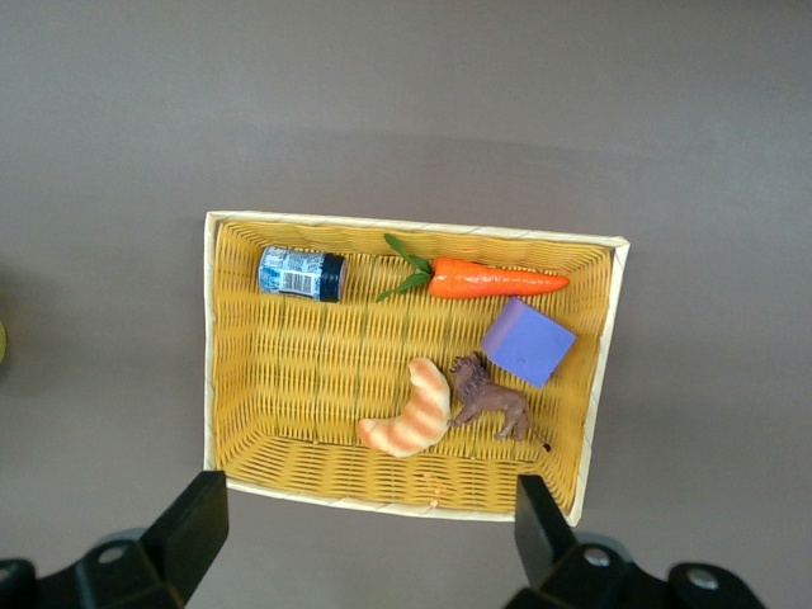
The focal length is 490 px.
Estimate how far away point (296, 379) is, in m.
0.54
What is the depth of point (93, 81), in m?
0.50
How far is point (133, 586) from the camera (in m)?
0.10
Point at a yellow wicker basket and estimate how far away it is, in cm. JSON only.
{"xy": [255, 419], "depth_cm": 54.6}
